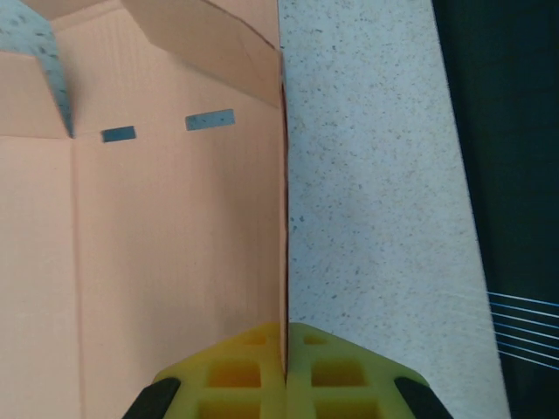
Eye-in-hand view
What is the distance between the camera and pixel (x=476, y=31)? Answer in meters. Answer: ~0.353 meters
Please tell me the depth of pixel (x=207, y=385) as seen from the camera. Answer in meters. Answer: ~0.064 meters
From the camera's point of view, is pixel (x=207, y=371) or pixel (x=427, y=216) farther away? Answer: pixel (x=427, y=216)
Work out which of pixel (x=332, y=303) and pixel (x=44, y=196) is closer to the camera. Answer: pixel (x=44, y=196)
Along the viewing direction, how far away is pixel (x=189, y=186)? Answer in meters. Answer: ~0.138 meters
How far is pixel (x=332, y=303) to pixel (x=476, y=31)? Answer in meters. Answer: ~0.318 meters
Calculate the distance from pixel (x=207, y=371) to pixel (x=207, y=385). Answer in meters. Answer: ~0.004 meters
